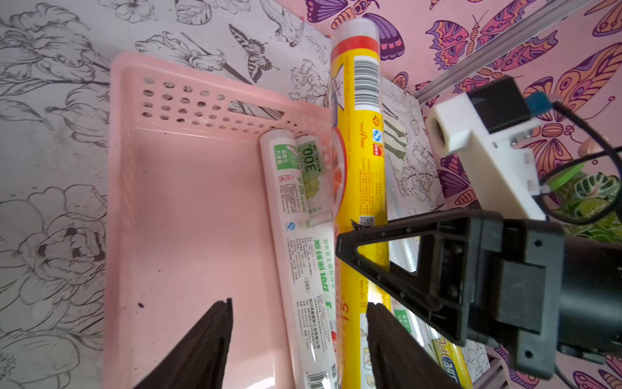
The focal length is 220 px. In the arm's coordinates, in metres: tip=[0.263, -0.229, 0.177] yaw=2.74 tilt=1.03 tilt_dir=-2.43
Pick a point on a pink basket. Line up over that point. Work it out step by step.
Pink basket: at (191, 250)
Going straight down, the gripper lands at: (206, 302)
Offset right in the picture: about -0.022 m
Offset up in the picture: about 0.045 m
Picture right, in the arm's axes = (cos(yaw), sin(yaw)) = (cos(2.74), sin(2.74)) = (-0.920, 0.391)
Picture up, in the arm's axes = (-sin(yaw), cos(yaw)) = (-0.391, -0.920)
Move = offset right * picture right + offset up * picture up = -0.022 * (-0.920, 0.391) + 0.045 * (-0.391, -0.920) = (0.003, -0.050) m
Target = tip + move = (0.263, -0.229) + (0.003, -0.050) = (0.266, -0.279) m
Distance to move = sqrt(0.003^2 + (-0.050)^2) = 0.050 m
Lined up already (within 0.02 m)? 0.050 >= 0.02, so no
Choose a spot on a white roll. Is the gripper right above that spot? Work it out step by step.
White roll: at (309, 339)
Going straight down, the gripper lands at: (206, 302)
Offset right in the picture: about 0.101 m
Offset up in the picture: about -0.035 m
Picture right, in the arm's axes = (cos(yaw), sin(yaw)) = (cos(2.74), sin(2.74)) = (-0.920, 0.391)
Picture up, in the arm's axes = (-sin(yaw), cos(yaw)) = (-0.391, -0.920)
Move = offset right * picture right + offset up * picture up = 0.101 * (-0.920, 0.391) + (-0.035) * (-0.391, -0.920) = (-0.079, 0.072) m
Target = tip + move = (0.263, -0.229) + (-0.079, 0.072) = (0.184, -0.157) m
Distance to move = sqrt((-0.079)^2 + 0.072^2) = 0.107 m
Lined up (within 0.02 m)? 0.107 >= 0.02, so no
